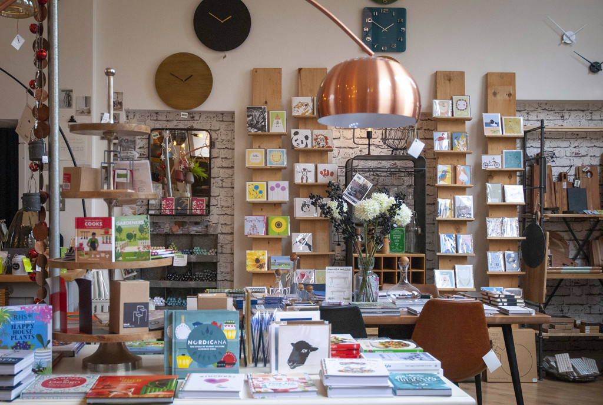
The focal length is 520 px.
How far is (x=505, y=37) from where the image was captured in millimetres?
5625

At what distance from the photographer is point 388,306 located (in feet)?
11.1

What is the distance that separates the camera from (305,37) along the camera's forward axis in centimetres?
557

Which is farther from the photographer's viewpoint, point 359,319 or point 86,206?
point 86,206

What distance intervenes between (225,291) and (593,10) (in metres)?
5.14

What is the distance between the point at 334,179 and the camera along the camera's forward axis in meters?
5.42

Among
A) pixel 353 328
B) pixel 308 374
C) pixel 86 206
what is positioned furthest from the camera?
pixel 86 206

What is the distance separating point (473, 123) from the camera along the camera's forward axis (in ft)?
18.4

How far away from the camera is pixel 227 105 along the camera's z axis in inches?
219

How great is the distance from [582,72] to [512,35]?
2.78 ft

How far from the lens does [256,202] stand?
5.45 m

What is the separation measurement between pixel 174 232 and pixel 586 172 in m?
4.50

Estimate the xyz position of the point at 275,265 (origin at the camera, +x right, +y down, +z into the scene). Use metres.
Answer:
(-0.24, 0.58, 4.82)

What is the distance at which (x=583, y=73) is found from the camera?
5.59m

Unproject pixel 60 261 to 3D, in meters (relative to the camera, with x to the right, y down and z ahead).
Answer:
(-1.00, 0.24, 2.15)

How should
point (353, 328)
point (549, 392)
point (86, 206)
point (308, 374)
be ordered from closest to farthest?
point (308, 374)
point (353, 328)
point (549, 392)
point (86, 206)

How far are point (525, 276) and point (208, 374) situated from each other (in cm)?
438

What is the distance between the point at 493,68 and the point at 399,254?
2310 millimetres

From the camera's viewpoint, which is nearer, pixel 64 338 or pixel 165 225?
pixel 64 338

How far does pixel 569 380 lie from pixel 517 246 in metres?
1.40

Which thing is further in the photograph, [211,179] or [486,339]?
[211,179]

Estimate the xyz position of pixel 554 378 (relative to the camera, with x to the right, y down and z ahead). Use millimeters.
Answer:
(2394, 1670, 4926)

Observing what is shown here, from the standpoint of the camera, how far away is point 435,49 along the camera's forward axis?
220 inches
